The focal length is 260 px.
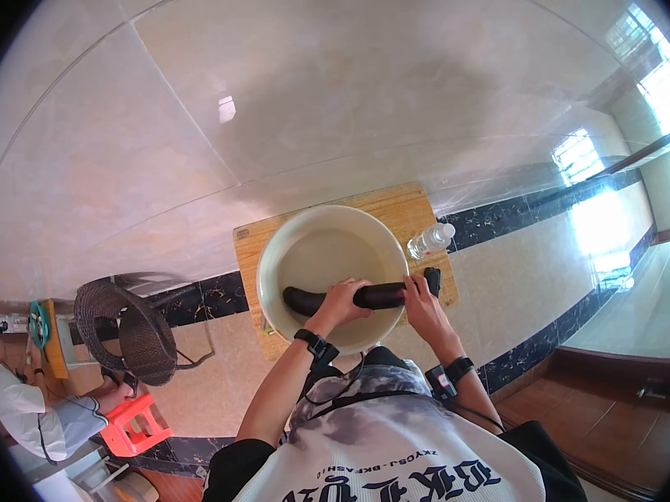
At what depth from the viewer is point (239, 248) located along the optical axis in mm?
728

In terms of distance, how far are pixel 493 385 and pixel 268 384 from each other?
185.2 centimetres

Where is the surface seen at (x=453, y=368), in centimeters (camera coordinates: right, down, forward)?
(22.1, 22.2, 41.4)

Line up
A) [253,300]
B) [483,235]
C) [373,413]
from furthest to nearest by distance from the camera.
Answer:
[483,235] > [253,300] > [373,413]

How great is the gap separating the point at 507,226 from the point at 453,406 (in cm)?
177.4

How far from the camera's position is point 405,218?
0.77 meters

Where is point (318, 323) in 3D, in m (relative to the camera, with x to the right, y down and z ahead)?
(-0.033, 0.141, 0.491)

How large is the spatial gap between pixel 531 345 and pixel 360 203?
1.88 metres

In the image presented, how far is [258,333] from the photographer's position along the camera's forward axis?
27.16 inches

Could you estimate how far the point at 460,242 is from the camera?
1.58m

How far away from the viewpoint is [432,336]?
460mm

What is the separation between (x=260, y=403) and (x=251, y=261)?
1.432 feet

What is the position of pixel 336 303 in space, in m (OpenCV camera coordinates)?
(0.002, 0.106, 0.513)

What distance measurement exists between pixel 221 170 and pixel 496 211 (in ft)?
6.31

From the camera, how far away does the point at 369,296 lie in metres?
0.60

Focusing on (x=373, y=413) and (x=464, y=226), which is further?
(x=464, y=226)

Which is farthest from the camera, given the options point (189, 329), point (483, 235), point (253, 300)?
point (483, 235)

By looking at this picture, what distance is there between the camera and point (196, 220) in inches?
23.37

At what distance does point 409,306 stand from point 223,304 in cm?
128.9

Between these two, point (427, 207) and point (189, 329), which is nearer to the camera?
point (427, 207)

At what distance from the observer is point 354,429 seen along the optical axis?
0.32 meters

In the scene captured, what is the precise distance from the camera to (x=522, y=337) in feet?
4.94

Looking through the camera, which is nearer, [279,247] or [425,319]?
[425,319]
